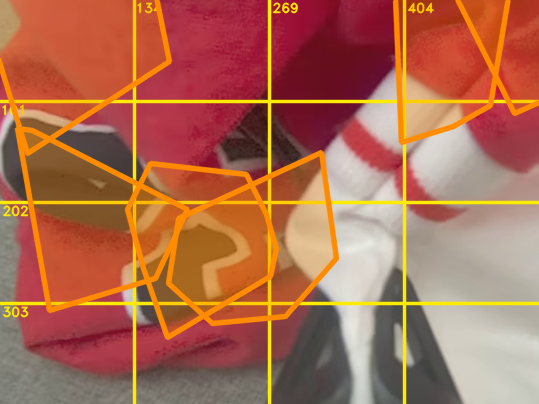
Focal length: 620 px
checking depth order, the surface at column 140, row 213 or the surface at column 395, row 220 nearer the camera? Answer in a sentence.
The closer one is the surface at column 395, row 220.
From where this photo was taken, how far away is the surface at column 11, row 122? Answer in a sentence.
The camera is 14.7 cm from the surface at column 11, row 122.
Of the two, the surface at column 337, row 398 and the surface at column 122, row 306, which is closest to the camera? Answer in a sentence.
The surface at column 337, row 398 is closer to the camera.
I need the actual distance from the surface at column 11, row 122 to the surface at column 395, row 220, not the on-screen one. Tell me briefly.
Roughly 9.2 cm in a straight line.
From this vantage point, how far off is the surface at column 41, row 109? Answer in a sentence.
It's roughly 14.6 cm from the lens.
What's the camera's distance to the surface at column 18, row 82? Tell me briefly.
Around 15.0 cm.
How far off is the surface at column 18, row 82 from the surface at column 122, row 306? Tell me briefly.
Estimated: 5.4 cm.
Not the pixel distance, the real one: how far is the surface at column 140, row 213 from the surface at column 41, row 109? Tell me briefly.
Just about 3.0 cm.
